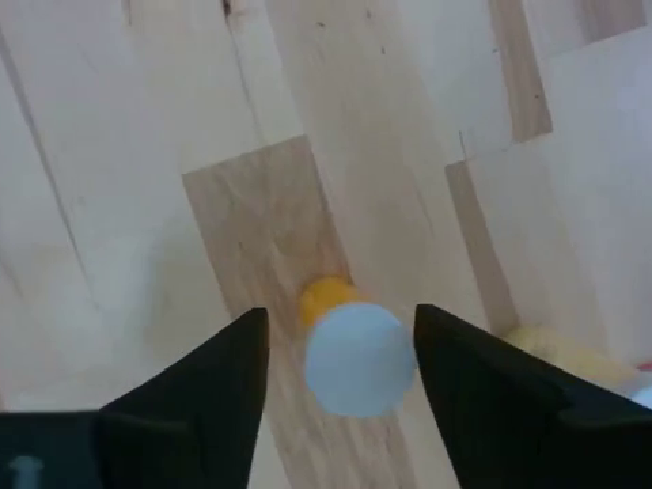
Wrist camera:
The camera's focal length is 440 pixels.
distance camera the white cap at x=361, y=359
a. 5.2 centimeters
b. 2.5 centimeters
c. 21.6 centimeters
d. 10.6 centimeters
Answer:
d
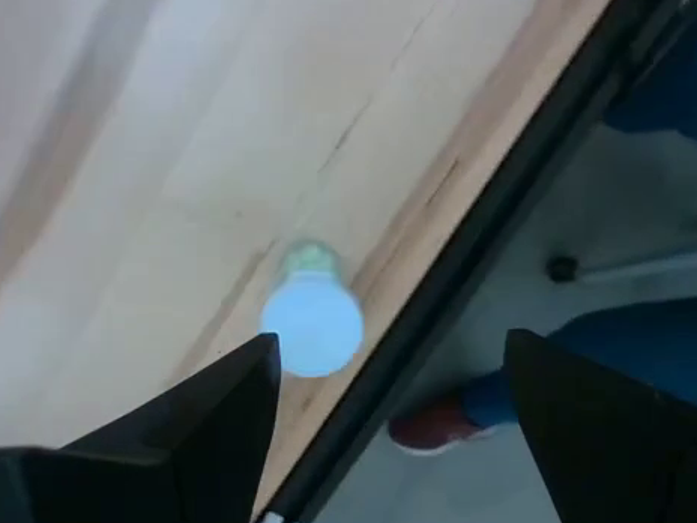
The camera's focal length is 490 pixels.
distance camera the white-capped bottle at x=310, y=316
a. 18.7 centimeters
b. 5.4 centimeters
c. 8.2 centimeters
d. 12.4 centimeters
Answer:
d
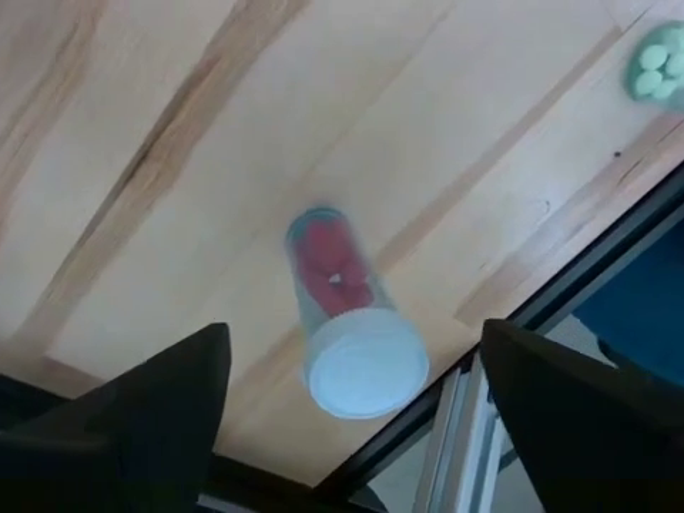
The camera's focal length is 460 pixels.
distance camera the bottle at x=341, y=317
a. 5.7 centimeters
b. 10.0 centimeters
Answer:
b
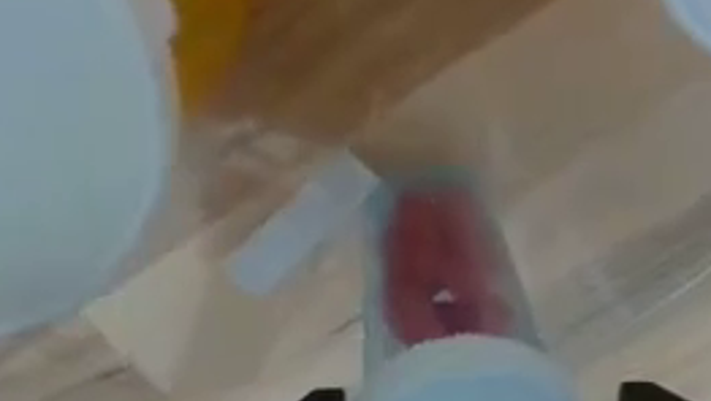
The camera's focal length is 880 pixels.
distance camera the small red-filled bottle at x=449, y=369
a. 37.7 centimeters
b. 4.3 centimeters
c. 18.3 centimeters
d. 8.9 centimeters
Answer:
d
